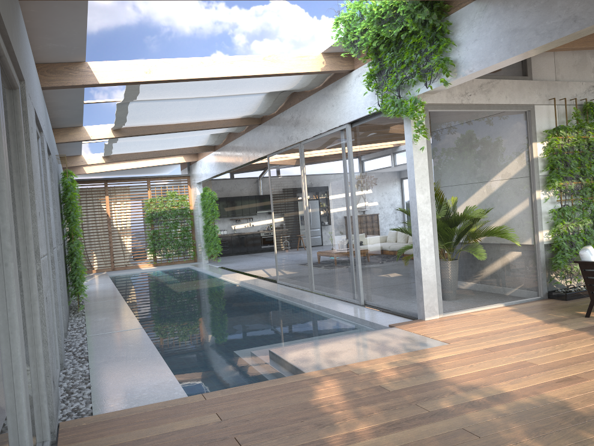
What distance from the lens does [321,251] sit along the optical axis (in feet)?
30.1

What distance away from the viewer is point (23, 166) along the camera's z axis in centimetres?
354

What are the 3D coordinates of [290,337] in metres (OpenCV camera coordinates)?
(-0.08, 1.41, 6.55)

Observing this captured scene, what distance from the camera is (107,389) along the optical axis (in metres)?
4.77

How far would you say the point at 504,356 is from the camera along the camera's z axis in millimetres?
4788

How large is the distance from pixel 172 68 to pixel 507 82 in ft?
14.3

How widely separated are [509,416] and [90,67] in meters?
5.69

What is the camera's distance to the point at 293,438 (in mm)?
3387

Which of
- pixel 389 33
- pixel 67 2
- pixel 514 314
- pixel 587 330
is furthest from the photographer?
pixel 514 314

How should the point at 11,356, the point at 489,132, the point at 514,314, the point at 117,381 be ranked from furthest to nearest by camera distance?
the point at 489,132
the point at 514,314
the point at 117,381
the point at 11,356

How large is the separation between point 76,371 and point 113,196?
13.5m

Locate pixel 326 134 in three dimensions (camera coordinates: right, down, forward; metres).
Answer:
(0.48, -1.44, 8.63)

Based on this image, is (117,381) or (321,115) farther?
(321,115)

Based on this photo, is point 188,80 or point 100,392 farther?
point 188,80

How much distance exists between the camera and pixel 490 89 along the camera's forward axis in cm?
695

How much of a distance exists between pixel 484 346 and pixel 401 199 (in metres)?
2.38

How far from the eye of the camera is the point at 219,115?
1025cm

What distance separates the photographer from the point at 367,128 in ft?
25.0

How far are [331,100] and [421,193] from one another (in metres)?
2.62

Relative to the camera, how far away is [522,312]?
258 inches

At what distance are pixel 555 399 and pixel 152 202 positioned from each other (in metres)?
16.2

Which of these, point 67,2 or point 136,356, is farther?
point 136,356

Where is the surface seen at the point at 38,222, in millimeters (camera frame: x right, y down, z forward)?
(-1816, -2, 3729)
